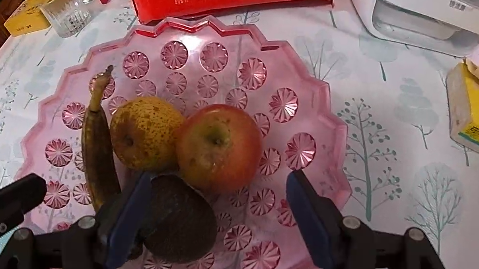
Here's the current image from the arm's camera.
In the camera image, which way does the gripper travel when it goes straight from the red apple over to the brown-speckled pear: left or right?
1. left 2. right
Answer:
1
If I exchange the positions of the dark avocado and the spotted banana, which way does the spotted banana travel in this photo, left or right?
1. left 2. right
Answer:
2
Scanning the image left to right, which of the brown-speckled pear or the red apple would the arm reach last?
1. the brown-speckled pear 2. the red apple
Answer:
2
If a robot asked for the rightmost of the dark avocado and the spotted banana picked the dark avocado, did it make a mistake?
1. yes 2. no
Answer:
2
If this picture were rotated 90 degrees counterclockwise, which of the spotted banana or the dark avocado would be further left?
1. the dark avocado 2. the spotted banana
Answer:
2
